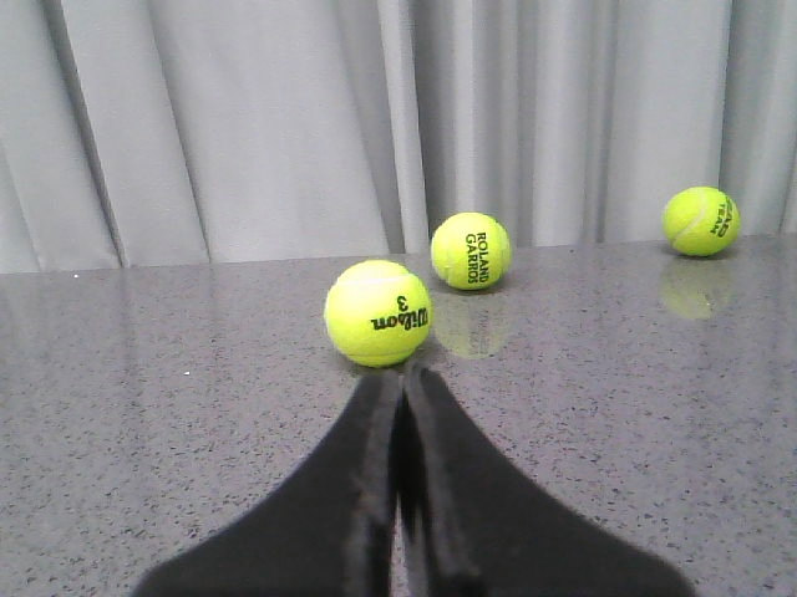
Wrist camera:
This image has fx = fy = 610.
Q: Would you mind estimating how wide the tennis ball at (377, 307) is?
A: 6.6 centimeters.
Q: Can you tell how far the tennis ball at (377, 307) is from the camera?
A: 36.6 centimeters.
